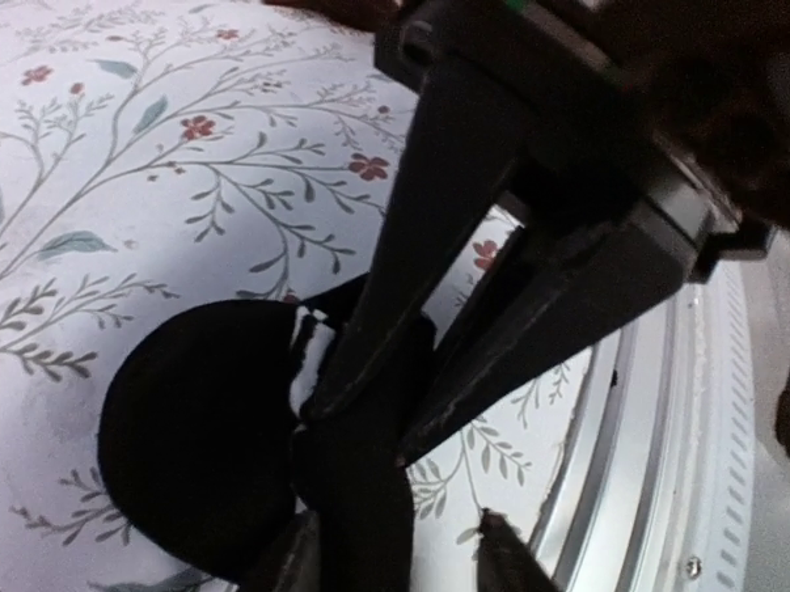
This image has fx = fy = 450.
Getting the socks at (197, 432) to the metal edge rail at (662, 432) means moving it which way on screen, right or left?
right
To end up at the socks at (197, 432), does the metal edge rail at (662, 432) have to move farther from the camera or closer to it?
closer
Based on this camera view, which vertical direction (down or up) increases the gripper's clearance from the socks at (197, 432)?
down
